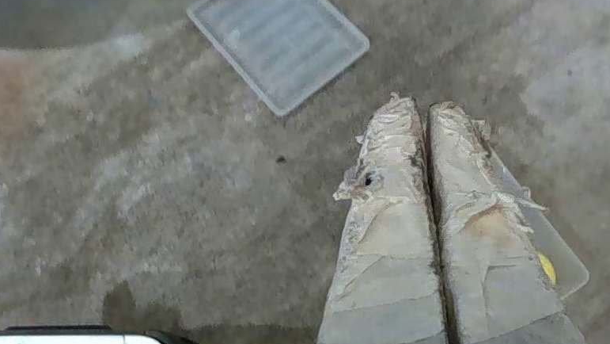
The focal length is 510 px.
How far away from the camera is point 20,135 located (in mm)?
867

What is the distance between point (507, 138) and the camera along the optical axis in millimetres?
696

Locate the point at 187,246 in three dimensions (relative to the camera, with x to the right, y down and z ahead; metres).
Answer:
(-0.161, 0.103, 0.743)

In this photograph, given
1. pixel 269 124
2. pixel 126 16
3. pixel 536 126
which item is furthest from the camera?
pixel 126 16

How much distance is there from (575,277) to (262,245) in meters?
0.41

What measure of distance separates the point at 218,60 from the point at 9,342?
503 mm

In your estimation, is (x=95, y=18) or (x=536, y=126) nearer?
(x=536, y=126)

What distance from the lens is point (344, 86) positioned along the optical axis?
77.9cm

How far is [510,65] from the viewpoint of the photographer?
0.73m

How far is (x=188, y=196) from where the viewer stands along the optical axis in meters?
0.77

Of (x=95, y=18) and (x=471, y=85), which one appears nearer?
(x=471, y=85)

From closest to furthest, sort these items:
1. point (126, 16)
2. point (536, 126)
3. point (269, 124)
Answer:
point (536, 126) → point (269, 124) → point (126, 16)

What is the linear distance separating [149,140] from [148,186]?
0.07 metres

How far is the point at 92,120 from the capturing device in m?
0.85

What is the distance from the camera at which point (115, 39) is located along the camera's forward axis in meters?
0.90

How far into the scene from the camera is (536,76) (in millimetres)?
719

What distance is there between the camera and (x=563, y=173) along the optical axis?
663mm

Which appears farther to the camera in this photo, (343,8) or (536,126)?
(343,8)

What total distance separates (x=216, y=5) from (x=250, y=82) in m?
0.17

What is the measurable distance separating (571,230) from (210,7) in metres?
0.67

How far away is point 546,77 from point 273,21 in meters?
0.45

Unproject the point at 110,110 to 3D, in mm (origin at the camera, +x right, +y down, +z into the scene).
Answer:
(-303, -98, 850)

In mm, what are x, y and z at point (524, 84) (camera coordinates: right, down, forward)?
(327, -130, 719)
